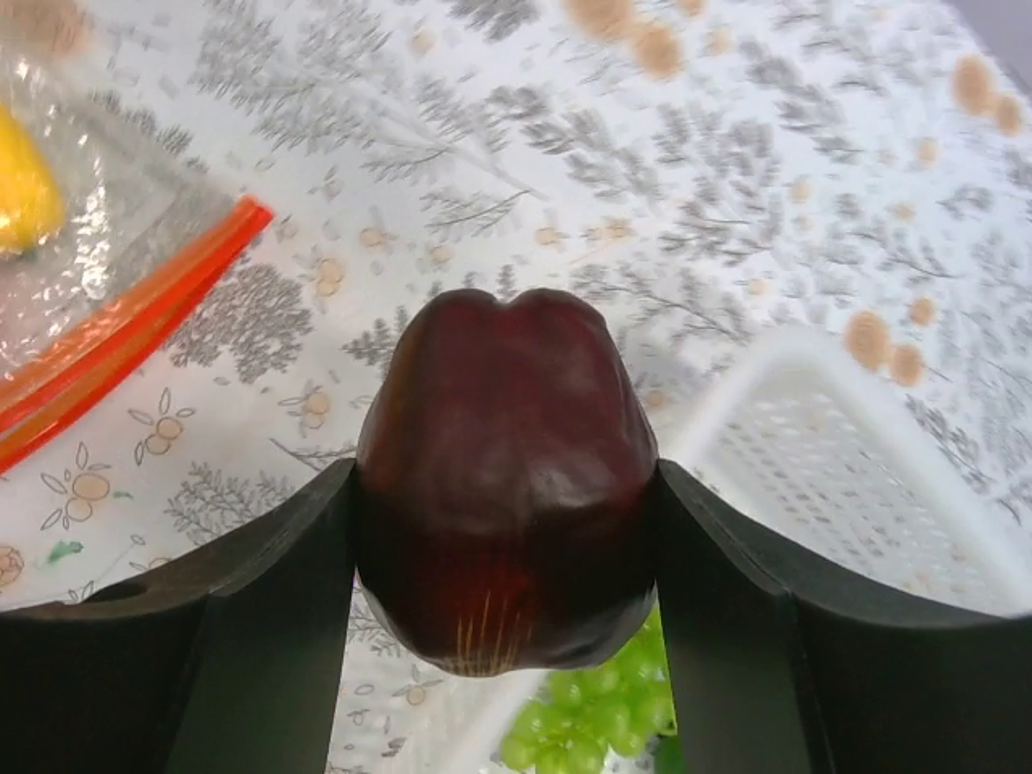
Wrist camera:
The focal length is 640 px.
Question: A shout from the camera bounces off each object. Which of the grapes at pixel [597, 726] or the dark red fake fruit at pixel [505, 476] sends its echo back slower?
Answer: The grapes

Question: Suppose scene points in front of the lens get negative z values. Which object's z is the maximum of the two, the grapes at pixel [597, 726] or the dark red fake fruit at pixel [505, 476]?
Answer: The dark red fake fruit

